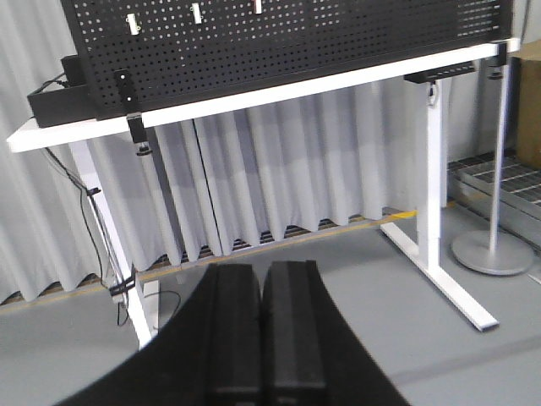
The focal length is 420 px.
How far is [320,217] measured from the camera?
1.902 metres

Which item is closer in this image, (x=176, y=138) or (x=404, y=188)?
(x=176, y=138)

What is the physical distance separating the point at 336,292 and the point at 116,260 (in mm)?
774

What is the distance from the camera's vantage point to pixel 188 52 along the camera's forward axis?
2.838 ft

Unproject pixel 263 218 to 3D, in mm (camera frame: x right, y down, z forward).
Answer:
(15, 150, 1839)

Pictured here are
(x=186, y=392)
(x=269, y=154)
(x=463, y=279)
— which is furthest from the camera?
(x=269, y=154)

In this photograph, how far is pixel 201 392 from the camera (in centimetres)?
6.9

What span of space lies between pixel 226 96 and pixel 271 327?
86.0 cm

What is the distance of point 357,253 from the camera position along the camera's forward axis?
67.95 inches

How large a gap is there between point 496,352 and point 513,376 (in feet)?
0.289

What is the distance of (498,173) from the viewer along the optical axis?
4.765 feet

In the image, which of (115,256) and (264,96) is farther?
(115,256)

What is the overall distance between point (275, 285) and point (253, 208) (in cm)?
169.7

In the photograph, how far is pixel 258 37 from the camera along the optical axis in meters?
0.885

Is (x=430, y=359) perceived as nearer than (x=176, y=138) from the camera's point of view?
Yes

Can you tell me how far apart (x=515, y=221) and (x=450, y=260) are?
297 millimetres

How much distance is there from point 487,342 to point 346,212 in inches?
30.68

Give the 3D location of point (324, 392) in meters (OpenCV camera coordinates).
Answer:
(0.011, 0.035, 0.071)

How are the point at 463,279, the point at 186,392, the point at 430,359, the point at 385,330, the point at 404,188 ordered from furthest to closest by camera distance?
the point at 404,188, the point at 463,279, the point at 385,330, the point at 430,359, the point at 186,392

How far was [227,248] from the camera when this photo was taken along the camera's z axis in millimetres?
1794

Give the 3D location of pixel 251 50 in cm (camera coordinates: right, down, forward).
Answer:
(-1.8, -28.6, 89.0)

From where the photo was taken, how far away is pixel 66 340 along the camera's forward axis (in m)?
1.498

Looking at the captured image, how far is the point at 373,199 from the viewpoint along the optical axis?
1868mm
